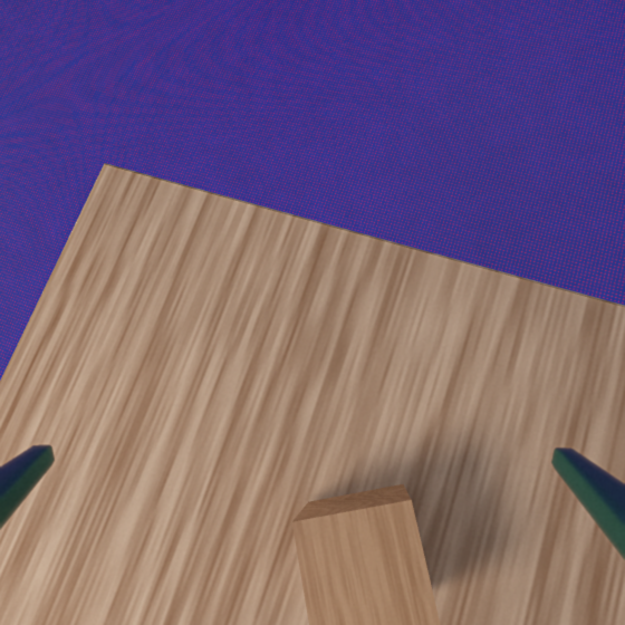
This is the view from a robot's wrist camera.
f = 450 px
Prompt: How far is it from the block seen at (364,560) over to the spot at (359,108)? A rough figure will do.
Response: 1.28 metres

Prompt: Could you work out the distance between the spot at (405,71) and the spot at (80,222)? A rough figure will do.
Response: 1.23 metres

Prompt: Is the spot at (80,222) nearer than 0.53 metres to the camera or not?
Response: yes

Prompt: How much farther from the camera is the spot at (152,131) than the spot at (195,530)? A rough figure will do.
Response: 1.10 metres

Prompt: is the spot at (359,108) more distant from the lens than the block seen at (364,560)
Response: yes

Prompt: Distance, the spot at (507,618) to the spot at (152,131)? A rough figure will do.
Response: 1.43 metres

Prompt: Estimate the distance from the camera to the spot at (405,71). A rough figure will do.
Response: 1.27 metres

